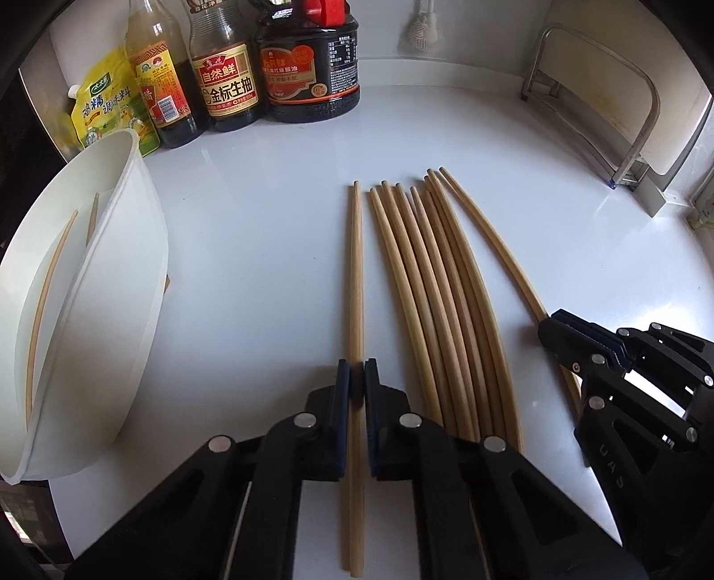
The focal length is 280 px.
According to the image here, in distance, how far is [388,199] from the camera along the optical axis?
0.17 m

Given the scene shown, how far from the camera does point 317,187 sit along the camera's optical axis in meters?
0.18

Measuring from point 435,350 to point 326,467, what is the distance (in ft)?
0.27

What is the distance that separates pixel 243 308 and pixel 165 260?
0.07 meters

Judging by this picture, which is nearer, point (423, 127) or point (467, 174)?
point (467, 174)

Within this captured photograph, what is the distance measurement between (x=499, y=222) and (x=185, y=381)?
0.738 feet

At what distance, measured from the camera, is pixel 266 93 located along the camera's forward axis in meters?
0.22

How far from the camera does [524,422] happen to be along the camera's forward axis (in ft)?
0.37

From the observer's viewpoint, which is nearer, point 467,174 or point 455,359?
point 455,359

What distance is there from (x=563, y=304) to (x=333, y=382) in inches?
5.99

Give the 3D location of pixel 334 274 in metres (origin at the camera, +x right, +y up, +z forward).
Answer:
(-0.012, 0.014, 0.153)

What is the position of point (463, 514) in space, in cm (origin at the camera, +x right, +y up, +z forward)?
(2.3, -4.7, 4.2)

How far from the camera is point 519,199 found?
0.596 feet

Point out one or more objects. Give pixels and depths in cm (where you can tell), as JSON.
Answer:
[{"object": "metal rack", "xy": [625, 112]}, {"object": "yellow seasoning pouch", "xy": [105, 103]}, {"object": "white counter", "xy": [250, 250], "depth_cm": 16.2}, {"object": "white oblong container", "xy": [125, 290], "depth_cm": 9.5}]

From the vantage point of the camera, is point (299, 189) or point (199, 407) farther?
point (299, 189)

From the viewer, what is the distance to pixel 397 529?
0.09 m

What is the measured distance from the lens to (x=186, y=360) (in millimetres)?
131

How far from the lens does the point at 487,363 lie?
0.409 feet
